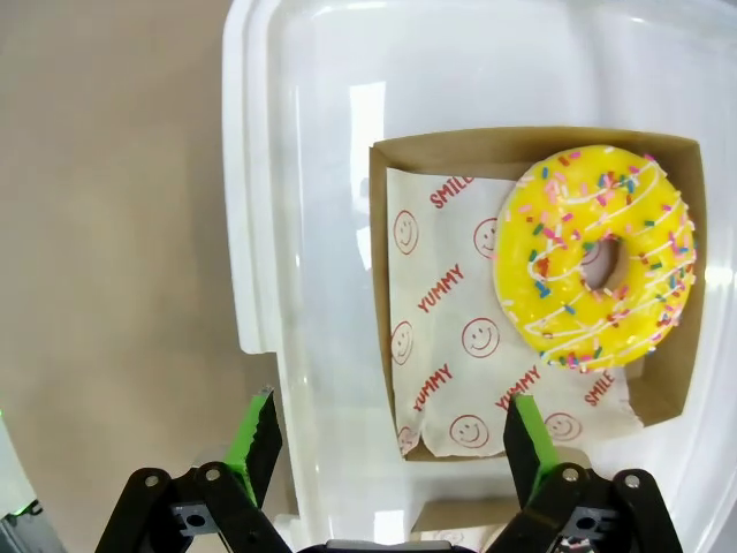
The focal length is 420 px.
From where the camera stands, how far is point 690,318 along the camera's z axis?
14.8cm

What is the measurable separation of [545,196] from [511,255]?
25 millimetres

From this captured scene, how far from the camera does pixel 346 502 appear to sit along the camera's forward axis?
0.692 ft

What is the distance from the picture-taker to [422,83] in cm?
16.0

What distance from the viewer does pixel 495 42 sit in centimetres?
15.3

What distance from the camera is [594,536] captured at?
3.18 inches

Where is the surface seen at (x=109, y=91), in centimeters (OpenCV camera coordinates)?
(-14.1, -10.6, 17.9)

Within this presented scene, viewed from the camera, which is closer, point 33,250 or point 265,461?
point 265,461

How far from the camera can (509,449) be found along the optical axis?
0.125m

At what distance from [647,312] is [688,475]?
0.158 meters

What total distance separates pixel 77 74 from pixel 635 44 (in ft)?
0.979

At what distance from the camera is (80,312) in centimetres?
21.1

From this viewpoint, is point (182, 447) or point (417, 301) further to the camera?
point (182, 447)

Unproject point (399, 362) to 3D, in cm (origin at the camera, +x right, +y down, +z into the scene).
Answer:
(1.2, 3.1, 16.6)

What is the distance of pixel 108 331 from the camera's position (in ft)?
0.691

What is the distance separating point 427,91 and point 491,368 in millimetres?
125

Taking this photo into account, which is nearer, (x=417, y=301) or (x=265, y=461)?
(x=265, y=461)
